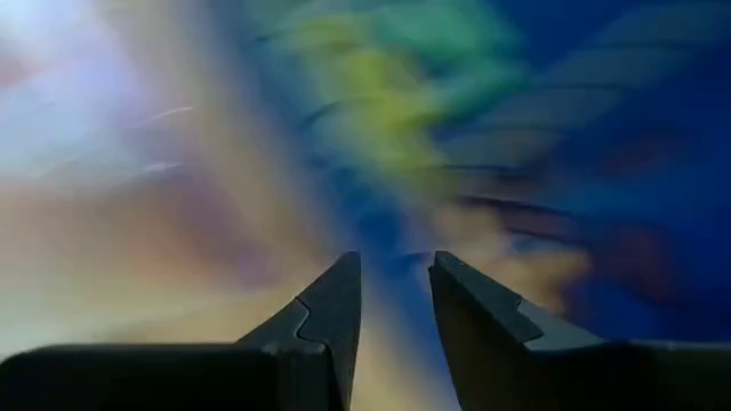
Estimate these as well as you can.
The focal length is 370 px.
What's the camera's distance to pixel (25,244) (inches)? It's about 11.7 inches away.
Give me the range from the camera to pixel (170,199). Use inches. About 12.7 inches.
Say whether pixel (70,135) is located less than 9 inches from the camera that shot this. no
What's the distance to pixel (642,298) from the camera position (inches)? Maybe 13.6 inches.
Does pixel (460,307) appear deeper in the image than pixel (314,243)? no
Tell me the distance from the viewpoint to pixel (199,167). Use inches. The camera is 13.0 inches from pixel (199,167).
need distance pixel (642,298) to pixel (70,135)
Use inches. Just about 20.9 inches.
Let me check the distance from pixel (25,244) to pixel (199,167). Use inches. Somewhere around 5.8 inches.
